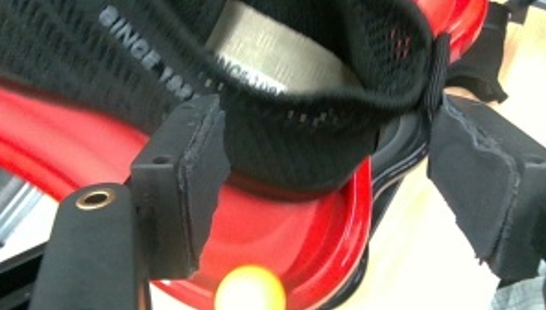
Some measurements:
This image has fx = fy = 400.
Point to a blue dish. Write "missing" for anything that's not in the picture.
missing

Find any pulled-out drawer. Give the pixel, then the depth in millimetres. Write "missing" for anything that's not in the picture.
missing

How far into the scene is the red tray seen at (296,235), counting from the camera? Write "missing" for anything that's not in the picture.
208 millimetres, roughly.

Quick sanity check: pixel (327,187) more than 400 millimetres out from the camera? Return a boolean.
False

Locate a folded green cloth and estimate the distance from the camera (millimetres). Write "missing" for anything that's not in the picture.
missing

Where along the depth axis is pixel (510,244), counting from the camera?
It's roughly 79 millimetres from the lens.

